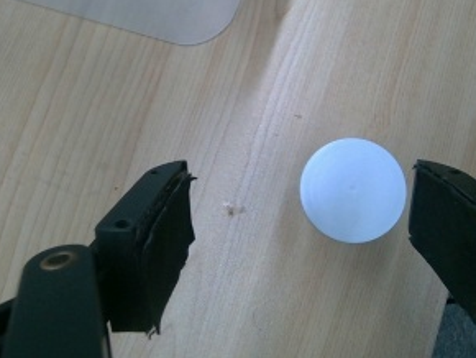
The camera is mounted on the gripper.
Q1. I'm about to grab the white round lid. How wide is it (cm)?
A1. The white round lid: about 4.0 centimeters.

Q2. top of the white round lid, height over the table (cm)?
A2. Its top is 5.3 centimeters up.

